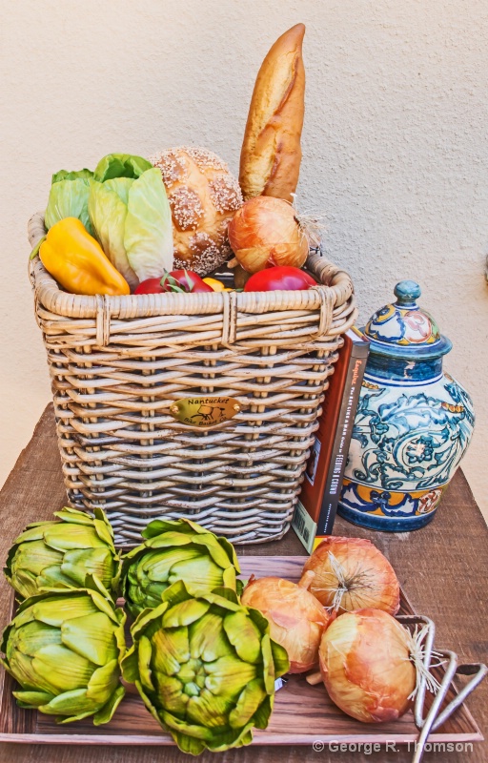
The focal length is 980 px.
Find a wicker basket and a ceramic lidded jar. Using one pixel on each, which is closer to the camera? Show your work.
Wicker basket: at (186, 363), depth ≈ 92.0 cm
Ceramic lidded jar: at (405, 422), depth ≈ 102.8 cm
Comparison: 92.0 < 102.8
Closer: wicker basket
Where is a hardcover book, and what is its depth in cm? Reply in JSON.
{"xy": [332, 444], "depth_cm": 100.9}
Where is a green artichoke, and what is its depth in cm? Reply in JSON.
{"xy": [204, 669], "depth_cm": 77.6}
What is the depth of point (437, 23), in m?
1.219
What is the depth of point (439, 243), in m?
1.324
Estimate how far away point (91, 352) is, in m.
0.906
